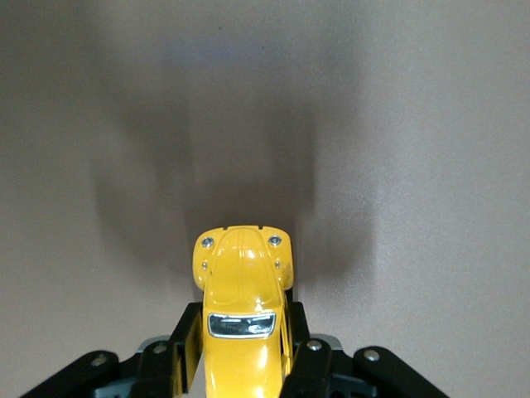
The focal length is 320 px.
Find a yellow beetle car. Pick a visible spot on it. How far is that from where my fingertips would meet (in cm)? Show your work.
Where the fingertips would meet: at (246, 317), depth ≈ 16.4 cm
Yellow beetle car: at (242, 261), depth ≈ 14.2 cm
Forward = object depth − fingertip depth = 14.2 − 16.4 = -2.2 cm
Right of the fingertips ≈ 0.0 cm
Down from the fingertips ≈ -3.3 cm
Total distance = √(forward² + right² + down²) = √((-2.2)² + 0.0² + (-3.3)²) = 4.0 cm
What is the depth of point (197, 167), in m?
0.158
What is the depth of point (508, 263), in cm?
15.0
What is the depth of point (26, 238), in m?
0.176
